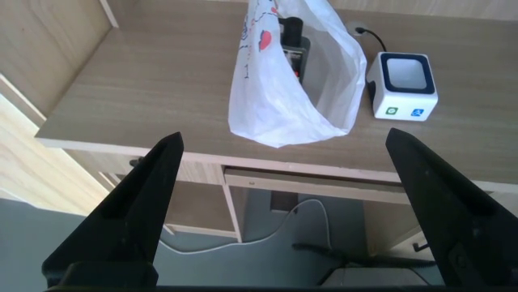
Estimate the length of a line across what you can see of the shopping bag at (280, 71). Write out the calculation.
Physical size ≈ 20.7 cm
Opposite edges: (235, 67), (364, 80)
Size in pixels = √((364 - 235)² + (80 - 67)²) = 130 px
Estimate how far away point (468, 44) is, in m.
0.600
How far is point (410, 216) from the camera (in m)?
0.736
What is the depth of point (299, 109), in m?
0.339
